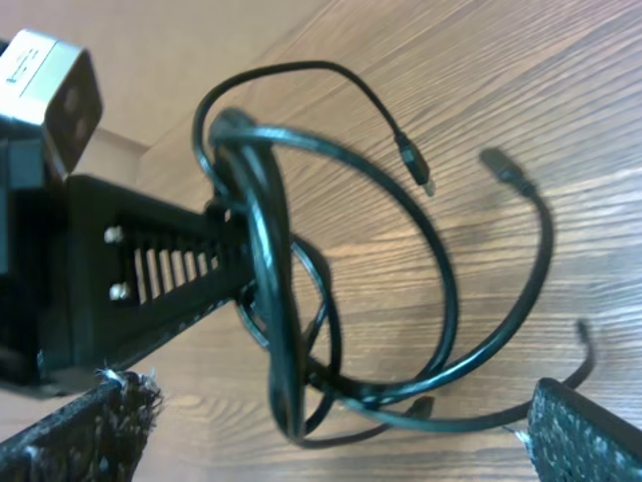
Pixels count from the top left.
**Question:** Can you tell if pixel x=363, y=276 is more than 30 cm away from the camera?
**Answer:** Yes.

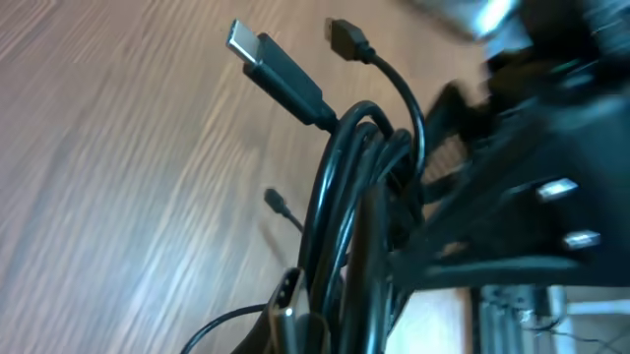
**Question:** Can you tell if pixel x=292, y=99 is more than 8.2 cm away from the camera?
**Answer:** Yes.

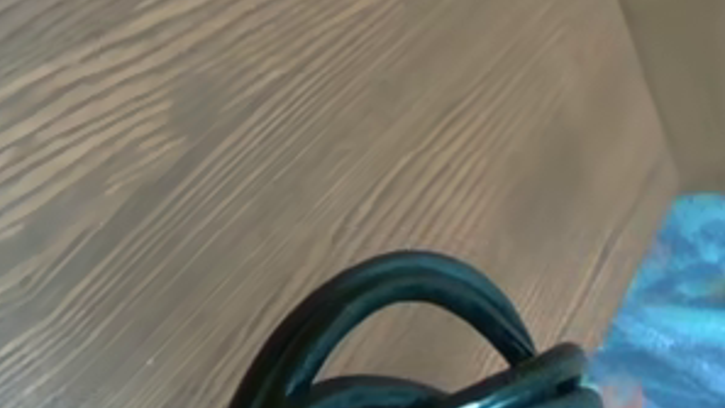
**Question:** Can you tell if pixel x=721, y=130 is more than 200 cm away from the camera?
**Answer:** No.

